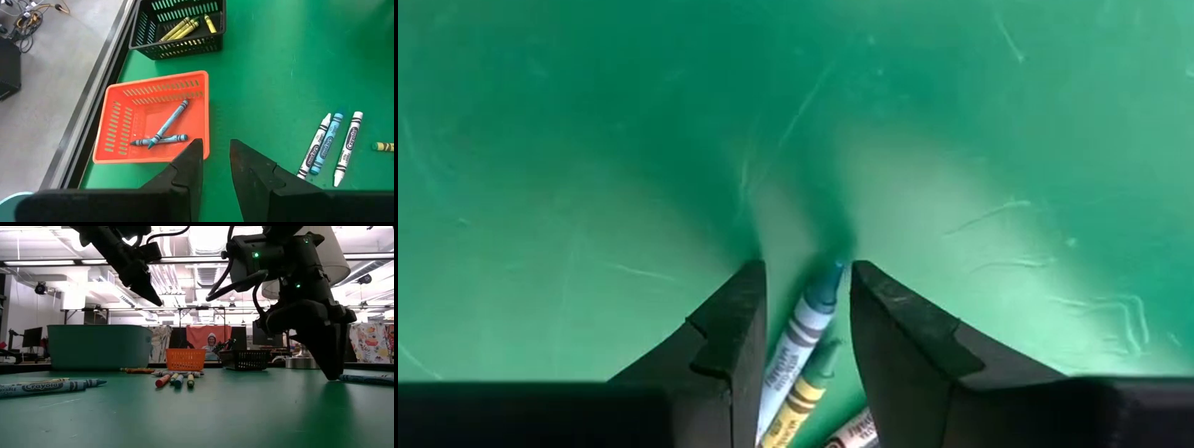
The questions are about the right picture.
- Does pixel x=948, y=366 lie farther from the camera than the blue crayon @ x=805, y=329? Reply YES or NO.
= NO
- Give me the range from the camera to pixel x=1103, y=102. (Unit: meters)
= 0.101
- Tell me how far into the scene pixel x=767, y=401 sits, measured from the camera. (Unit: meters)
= 0.124
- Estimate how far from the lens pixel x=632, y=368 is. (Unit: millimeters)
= 60
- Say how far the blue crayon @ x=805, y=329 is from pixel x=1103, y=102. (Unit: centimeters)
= 8.3
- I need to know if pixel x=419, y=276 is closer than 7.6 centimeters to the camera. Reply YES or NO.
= NO
